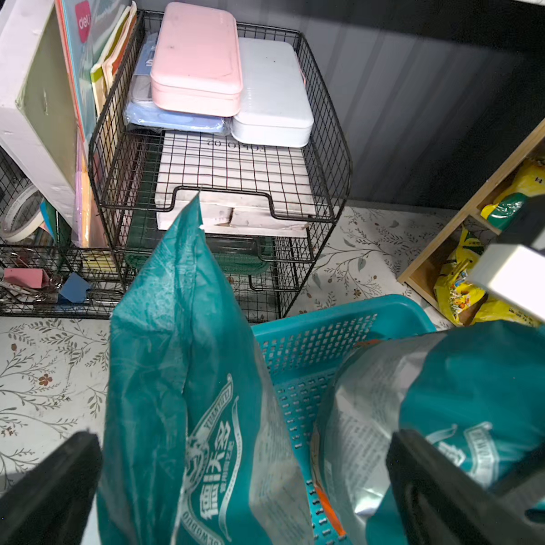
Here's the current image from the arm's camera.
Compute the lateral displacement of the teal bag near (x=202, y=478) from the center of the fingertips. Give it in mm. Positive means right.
-18
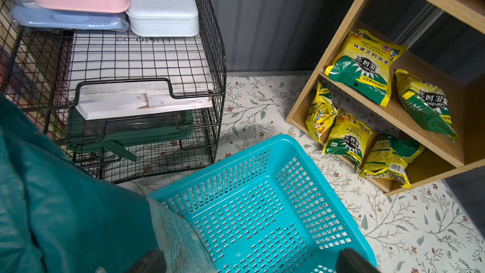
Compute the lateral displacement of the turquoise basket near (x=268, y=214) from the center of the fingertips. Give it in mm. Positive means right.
42
